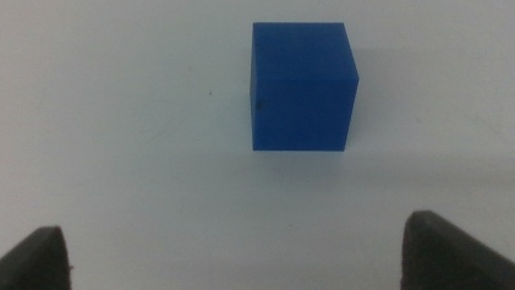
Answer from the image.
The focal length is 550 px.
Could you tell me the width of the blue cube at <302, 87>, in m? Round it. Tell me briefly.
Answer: Around 0.05 m, I'd say.
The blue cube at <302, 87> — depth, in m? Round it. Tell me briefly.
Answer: The camera is 0.26 m from the blue cube at <302, 87>.
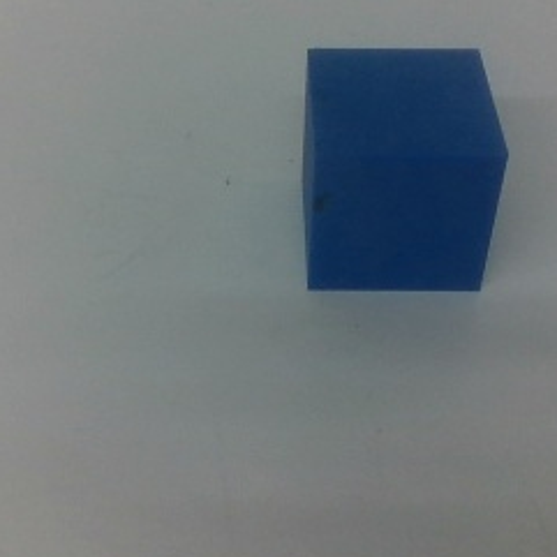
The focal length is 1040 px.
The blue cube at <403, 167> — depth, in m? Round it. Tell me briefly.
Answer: The camera is 0.26 m from the blue cube at <403, 167>.
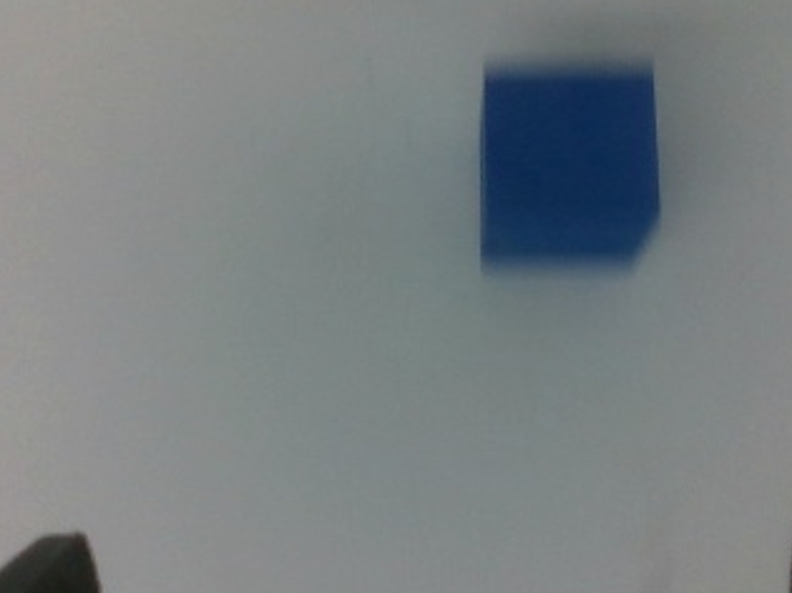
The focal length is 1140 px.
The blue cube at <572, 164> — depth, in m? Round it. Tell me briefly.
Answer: The camera is 0.30 m from the blue cube at <572, 164>.
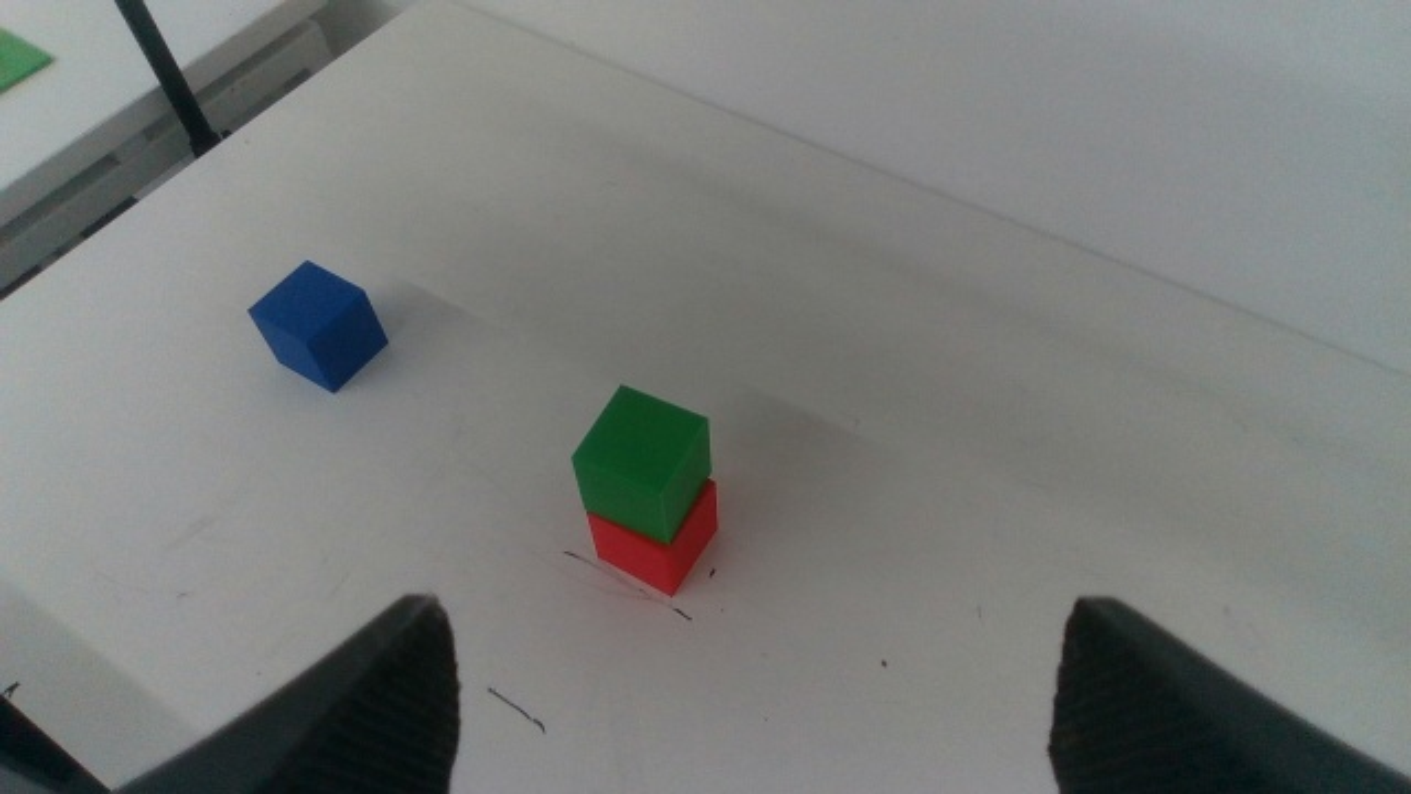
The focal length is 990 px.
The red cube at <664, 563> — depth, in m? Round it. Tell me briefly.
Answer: The camera is 0.51 m from the red cube at <664, 563>.
